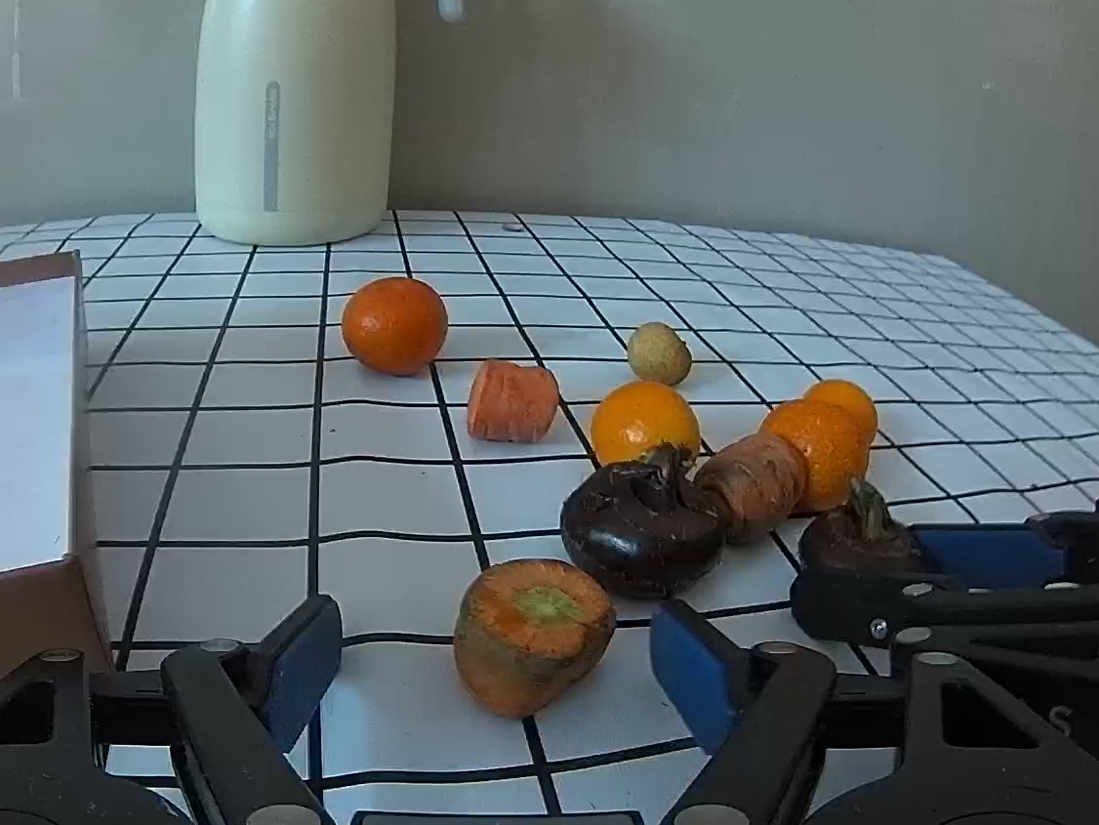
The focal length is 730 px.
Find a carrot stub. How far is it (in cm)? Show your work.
Pixel: (534, 624)
Edge pixels: (461, 680), (591, 578)
Size in the image = sqrt((591 - 461)^2 + (680 - 578)^2) = 165 px
Physical size ≈ 3.7 cm
Distance = focal length * physical size / size in the image = 730 * 3.7 / 165 = 16.4 cm
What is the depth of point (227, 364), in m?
0.297
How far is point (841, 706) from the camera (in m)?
0.087
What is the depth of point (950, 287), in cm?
56.0
